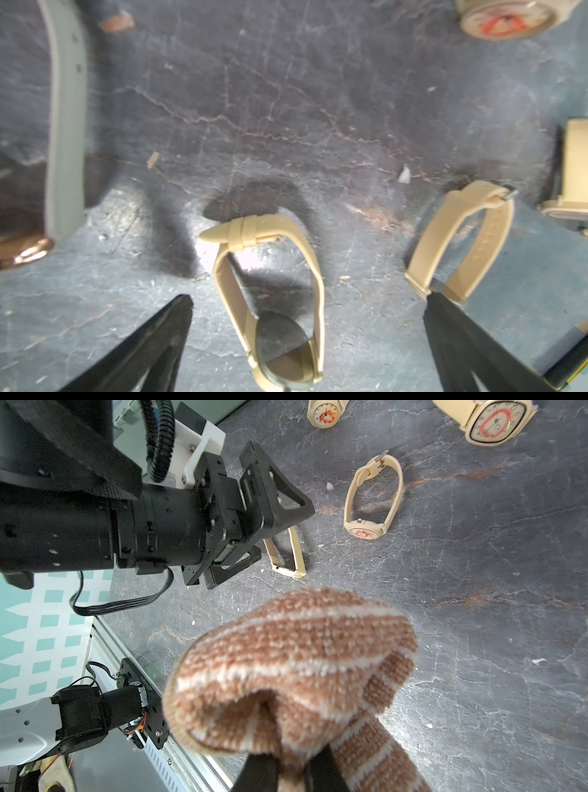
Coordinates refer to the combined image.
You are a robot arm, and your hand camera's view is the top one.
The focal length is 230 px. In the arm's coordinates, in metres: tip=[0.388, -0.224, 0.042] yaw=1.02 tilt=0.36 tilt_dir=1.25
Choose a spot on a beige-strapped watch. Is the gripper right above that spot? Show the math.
Beige-strapped watch: pixel (230, 285)
Where the gripper would land: (288, 261)
Gap right in the picture ≈ -0.029 m
Gap up in the picture ≈ 0.003 m
Picture right, in the arm's axes = (cos(yaw), sin(yaw)) = (cos(1.02), sin(1.02)) = (0.523, 0.852)
Picture up, in the arm's axes = (-sin(yaw), cos(yaw)) = (-0.852, 0.523)
Move = gap right × picture right + gap up × picture up = -0.029 × (0.523, 0.852) + 0.003 × (-0.852, 0.523) = (-0.018, -0.023) m
Target = tip + move = (0.388, -0.224) + (-0.018, -0.023) = (0.370, -0.247) m
Length of the move = √((-0.018)² + (-0.023)²) = 0.029 m
Lined up (within 0.02 m)? 0.029 ≥ 0.02, so no
